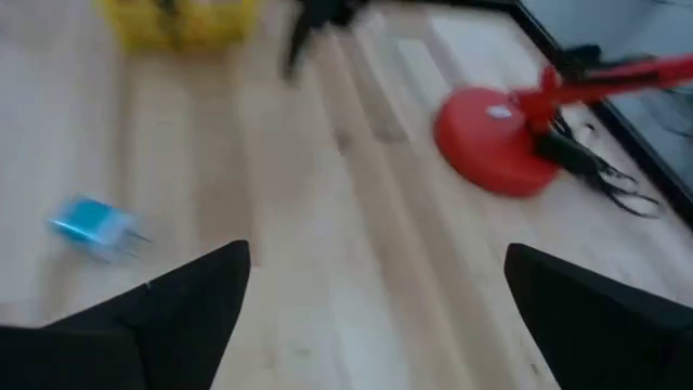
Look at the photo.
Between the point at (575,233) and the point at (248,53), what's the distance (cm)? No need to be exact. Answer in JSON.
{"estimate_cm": 40}
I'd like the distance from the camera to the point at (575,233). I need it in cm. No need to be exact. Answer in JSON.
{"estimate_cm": 36}
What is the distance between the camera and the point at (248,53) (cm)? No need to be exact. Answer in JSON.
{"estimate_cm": 39}
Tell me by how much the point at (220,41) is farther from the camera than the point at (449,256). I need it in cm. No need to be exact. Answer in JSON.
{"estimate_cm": 8}
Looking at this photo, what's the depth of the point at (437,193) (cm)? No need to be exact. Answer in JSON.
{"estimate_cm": 35}
